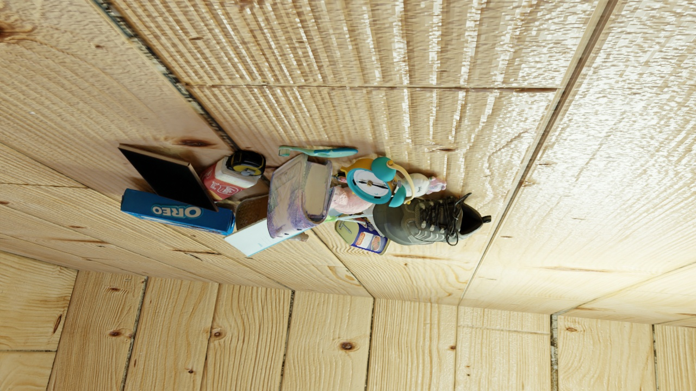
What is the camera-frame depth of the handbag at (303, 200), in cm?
89.0
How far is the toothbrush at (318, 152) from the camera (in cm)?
81.2
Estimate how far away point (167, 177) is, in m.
0.981
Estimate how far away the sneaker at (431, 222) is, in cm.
95.4
